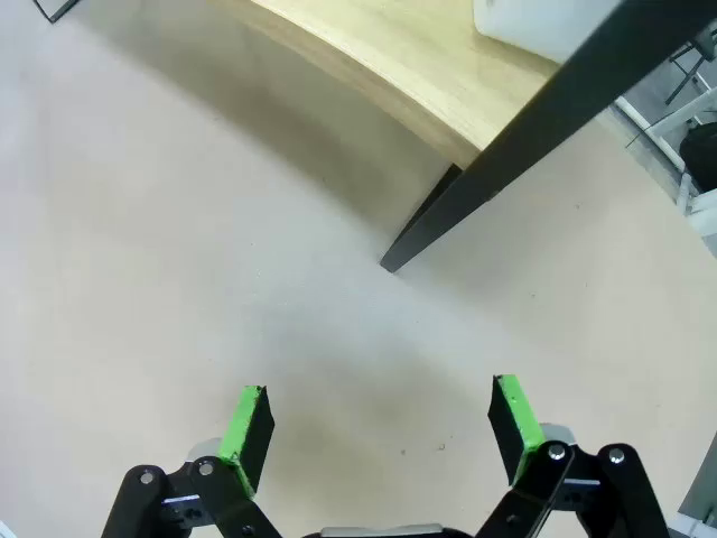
Q: Checking: how far is the spot at (575, 170) from my camera right now (m)? Format: JSON
A: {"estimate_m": 0.295}
Q: Checking: how far is the spot at (180, 157) from my camera right now (m)? Format: JSON
A: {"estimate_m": 0.259}
Q: Checking: how far is the spot at (53, 312) from my camera right now (m)? Format: JSON
A: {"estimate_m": 0.233}
Q: Checking: how far is the spot at (369, 492) from my camera right now (m)? Format: JSON
A: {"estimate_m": 0.244}
